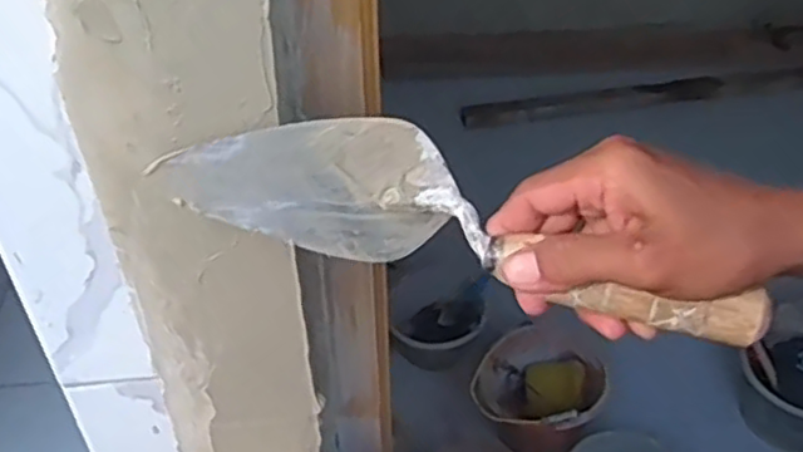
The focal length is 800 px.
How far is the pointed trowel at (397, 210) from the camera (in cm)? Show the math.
Edge pixels: (152, 161), (770, 298)
True size: about 32.7 cm
Size in pixels = sqrt((770 - 152)^2 + (298 - 161)^2) = 633 px
Distance from the camera = focal length * true size / size in pixels = 800 * 32.7 / 633 = 41.3 cm
